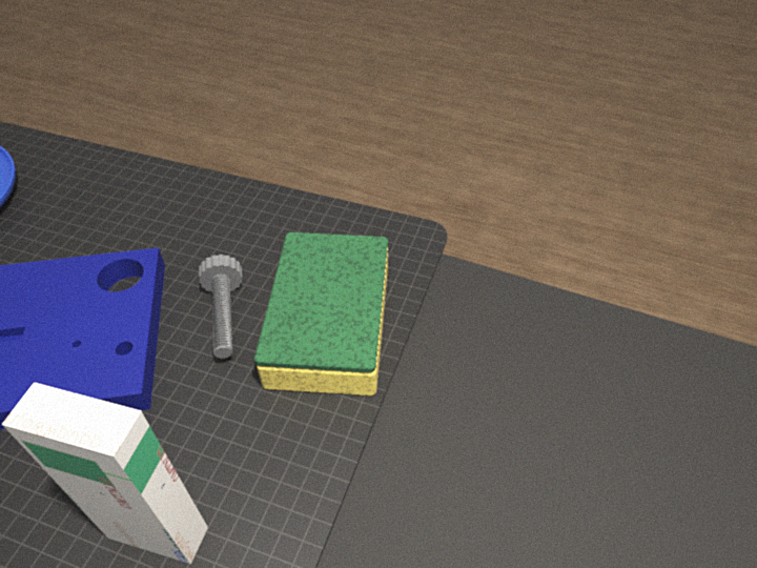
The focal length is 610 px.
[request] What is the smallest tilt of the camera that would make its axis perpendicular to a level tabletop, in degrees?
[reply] 42 deg
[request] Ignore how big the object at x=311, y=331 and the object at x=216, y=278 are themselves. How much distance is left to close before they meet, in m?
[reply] 0.019 meters
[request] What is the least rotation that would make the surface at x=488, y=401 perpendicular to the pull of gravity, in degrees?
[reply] 0 deg
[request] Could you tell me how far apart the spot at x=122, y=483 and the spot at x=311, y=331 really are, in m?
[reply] 0.149 meters
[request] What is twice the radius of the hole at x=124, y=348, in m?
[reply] 0.011 meters
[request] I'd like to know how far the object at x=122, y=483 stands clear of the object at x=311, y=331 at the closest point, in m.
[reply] 0.086 meters
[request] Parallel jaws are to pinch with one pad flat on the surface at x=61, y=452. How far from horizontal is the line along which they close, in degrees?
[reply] 0 deg
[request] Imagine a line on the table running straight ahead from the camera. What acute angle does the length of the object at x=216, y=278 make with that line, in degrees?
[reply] 11 deg
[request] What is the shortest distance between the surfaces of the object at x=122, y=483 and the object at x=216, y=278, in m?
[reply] 0.094 meters
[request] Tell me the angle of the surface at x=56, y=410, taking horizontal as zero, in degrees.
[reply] 0 deg
